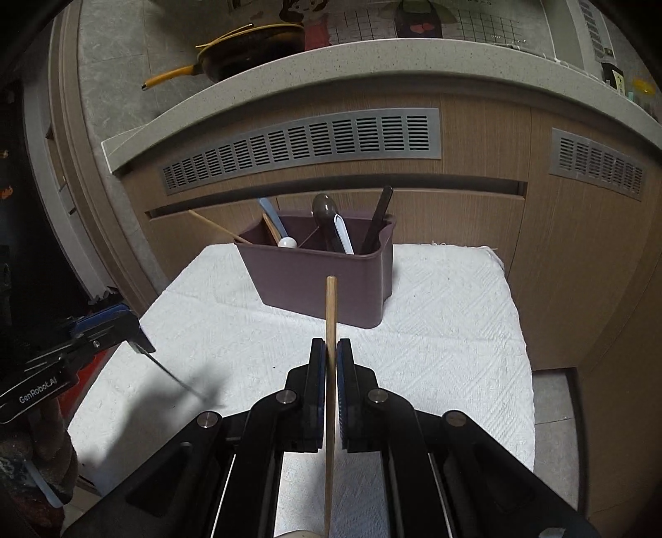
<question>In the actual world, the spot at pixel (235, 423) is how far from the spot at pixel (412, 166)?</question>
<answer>Around 38.8 cm.</answer>
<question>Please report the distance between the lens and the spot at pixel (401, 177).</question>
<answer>Around 37.1 cm.</answer>
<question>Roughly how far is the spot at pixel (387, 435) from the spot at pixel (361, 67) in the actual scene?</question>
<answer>Around 38.0 cm.</answer>
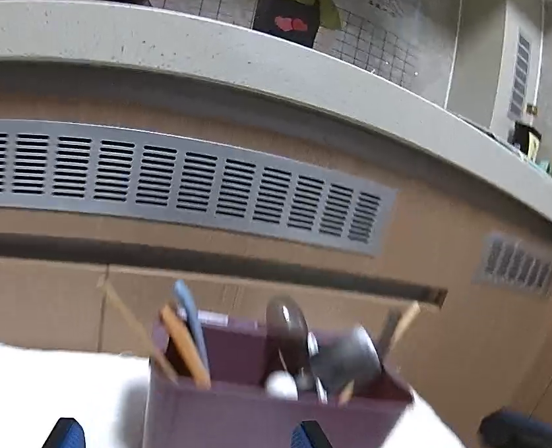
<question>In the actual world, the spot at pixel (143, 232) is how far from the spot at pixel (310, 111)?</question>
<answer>Around 19.8 cm.</answer>
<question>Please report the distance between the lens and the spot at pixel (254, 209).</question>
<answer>Around 39.6 cm.</answer>
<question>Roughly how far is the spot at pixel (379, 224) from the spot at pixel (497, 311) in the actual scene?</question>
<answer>Around 32.5 cm.</answer>
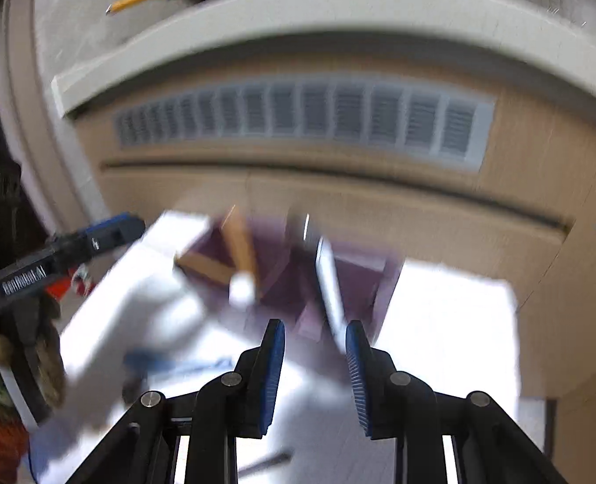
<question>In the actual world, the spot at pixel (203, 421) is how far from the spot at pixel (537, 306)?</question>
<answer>Around 46.6 cm.</answer>
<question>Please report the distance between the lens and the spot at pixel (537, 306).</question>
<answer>Around 28.9 cm.</answer>
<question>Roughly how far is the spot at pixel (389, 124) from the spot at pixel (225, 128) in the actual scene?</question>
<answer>Around 20.6 cm.</answer>
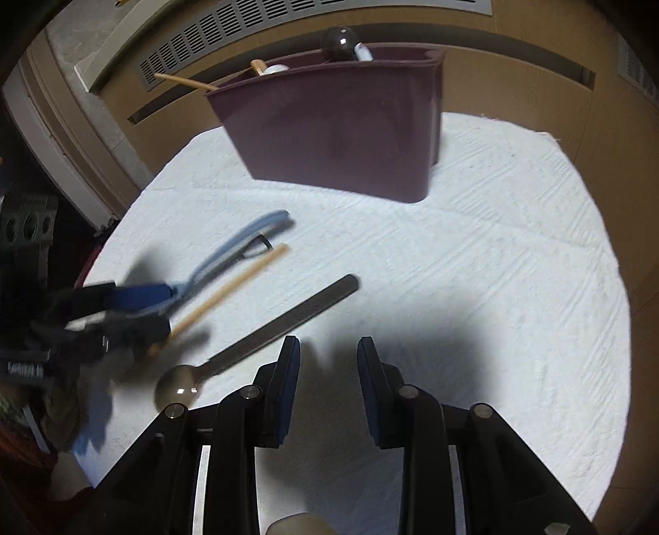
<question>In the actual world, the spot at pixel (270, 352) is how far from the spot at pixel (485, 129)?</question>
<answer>Around 31.2 cm.</answer>
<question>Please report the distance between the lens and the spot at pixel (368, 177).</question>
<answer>Around 17.4 cm.</answer>
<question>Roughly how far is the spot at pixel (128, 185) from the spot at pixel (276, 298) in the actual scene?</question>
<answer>Around 66.2 cm.</answer>
